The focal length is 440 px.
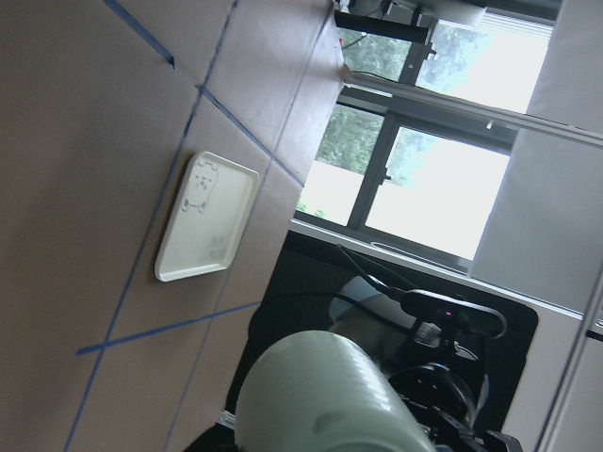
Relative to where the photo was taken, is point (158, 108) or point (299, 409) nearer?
point (299, 409)

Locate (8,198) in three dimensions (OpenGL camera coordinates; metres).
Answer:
(-0.298, 0.031, -0.442)

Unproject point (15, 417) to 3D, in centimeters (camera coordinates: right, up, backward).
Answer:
(-37.0, -24.4, -56.2)

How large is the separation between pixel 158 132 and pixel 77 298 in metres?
0.26

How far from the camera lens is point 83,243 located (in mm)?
576

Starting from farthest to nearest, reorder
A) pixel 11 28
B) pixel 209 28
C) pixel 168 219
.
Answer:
1. pixel 168 219
2. pixel 209 28
3. pixel 11 28

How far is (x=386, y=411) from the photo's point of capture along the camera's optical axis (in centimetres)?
13.3

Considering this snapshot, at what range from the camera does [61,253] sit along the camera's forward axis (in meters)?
0.54

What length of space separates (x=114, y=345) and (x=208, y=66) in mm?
484

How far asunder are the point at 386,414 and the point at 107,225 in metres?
0.57

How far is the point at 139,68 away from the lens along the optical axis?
0.56 metres

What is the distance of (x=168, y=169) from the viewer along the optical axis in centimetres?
70.5

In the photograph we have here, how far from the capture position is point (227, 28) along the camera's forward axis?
73.1 centimetres

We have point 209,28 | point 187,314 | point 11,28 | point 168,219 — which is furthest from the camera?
point 187,314

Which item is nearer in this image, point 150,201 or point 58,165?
point 58,165

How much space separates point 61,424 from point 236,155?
21.80 inches

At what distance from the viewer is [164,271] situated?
0.77 meters

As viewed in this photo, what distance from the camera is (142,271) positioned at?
0.73 meters

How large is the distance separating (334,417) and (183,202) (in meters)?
0.68

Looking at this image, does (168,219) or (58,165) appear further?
(168,219)

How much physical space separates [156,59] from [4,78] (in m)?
0.23

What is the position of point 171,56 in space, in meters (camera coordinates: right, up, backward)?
(-0.185, 0.244, -0.618)

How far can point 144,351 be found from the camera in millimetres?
811
